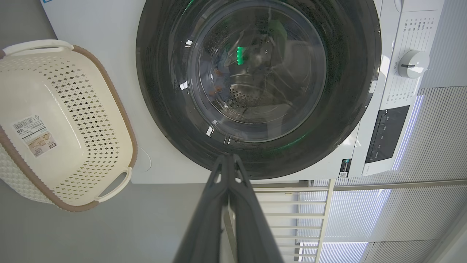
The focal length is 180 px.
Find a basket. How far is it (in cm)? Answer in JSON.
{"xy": [84, 110], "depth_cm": 41.6}
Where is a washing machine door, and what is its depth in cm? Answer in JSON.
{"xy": [255, 73], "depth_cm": 40.8}
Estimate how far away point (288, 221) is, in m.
1.70
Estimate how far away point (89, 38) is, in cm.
36.9
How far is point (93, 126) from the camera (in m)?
0.43
